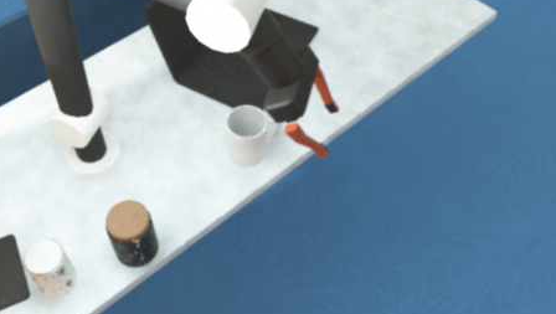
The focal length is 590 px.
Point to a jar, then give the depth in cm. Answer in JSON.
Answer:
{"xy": [132, 233], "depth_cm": 105.4}

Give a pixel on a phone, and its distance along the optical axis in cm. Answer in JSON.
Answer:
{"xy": [4, 273], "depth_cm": 112.3}

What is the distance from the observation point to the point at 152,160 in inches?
51.07

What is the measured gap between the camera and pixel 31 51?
149.1 cm

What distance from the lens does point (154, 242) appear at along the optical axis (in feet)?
3.711

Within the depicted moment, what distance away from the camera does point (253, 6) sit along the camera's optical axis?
2.426 feet

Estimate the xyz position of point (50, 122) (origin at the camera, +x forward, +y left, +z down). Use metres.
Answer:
(1.122, 0.450, -0.068)

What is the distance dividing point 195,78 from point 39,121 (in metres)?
0.387

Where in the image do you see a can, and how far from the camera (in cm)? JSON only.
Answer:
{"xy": [50, 267], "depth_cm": 102.8}

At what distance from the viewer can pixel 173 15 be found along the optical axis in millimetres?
1352

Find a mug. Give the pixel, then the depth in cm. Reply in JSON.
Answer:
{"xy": [248, 127], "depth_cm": 131.7}

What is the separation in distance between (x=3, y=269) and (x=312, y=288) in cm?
120.2

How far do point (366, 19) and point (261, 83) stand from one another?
1.224ft

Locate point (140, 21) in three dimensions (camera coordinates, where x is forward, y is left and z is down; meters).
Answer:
(1.706, 0.410, -0.405)

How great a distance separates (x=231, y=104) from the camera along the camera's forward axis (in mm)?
1383

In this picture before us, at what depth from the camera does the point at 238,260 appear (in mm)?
2150

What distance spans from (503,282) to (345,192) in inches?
24.51

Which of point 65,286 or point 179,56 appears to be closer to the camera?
point 65,286

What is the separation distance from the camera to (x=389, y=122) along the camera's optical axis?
2539 millimetres
